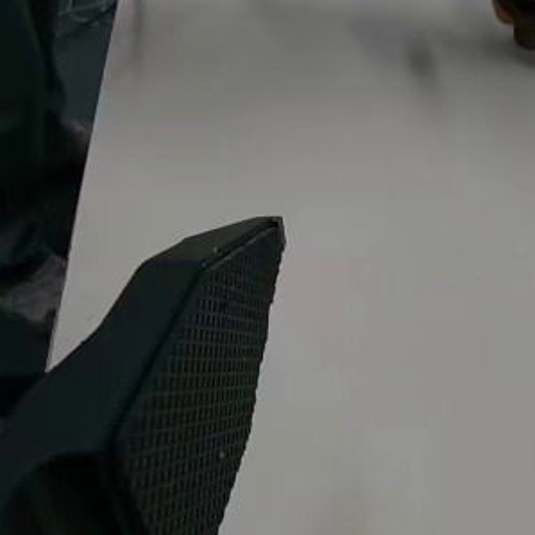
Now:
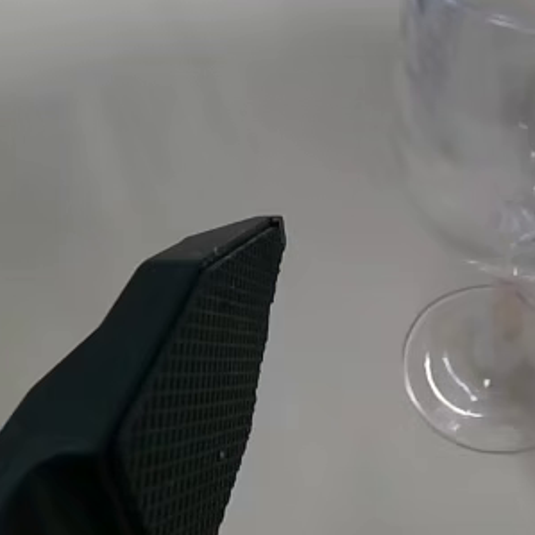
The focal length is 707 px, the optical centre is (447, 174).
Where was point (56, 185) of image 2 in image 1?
[207, 153]
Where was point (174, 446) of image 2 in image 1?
on the gripper
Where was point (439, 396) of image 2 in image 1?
out of view
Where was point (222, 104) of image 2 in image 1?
[386, 104]
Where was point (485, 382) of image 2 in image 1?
out of view
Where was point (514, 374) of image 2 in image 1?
out of view
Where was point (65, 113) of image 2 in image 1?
[227, 82]
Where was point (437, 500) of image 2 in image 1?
out of view
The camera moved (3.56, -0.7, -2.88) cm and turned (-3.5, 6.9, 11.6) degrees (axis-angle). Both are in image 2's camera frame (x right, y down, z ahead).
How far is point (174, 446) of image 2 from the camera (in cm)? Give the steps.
Same point in image 1: it moves with the camera, so can't triangulate
Depth by eye ≈ 6.5 cm
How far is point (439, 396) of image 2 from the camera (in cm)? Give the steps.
Same point in image 1: out of view, so can't triangulate
Depth by eye ≈ 24.7 cm
